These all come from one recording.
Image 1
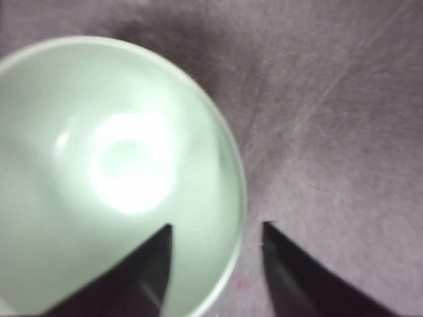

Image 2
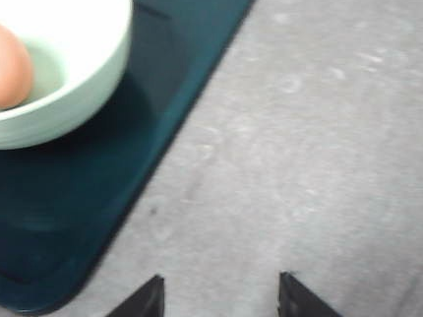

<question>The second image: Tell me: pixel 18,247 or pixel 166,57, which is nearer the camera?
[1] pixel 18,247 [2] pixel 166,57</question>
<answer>1</answer>
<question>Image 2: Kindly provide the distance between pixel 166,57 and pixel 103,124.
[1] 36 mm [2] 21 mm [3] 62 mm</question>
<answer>3</answer>
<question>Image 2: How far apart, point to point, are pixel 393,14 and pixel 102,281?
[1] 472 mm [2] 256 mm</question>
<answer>2</answer>
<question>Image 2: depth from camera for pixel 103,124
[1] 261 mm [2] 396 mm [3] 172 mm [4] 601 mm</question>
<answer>1</answer>
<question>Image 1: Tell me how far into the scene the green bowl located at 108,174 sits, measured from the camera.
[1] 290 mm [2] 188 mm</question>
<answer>2</answer>
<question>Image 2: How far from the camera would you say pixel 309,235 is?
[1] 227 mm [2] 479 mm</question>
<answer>1</answer>
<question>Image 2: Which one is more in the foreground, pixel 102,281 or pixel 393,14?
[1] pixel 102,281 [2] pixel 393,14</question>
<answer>1</answer>
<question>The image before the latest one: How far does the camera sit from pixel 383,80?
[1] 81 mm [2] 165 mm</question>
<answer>2</answer>
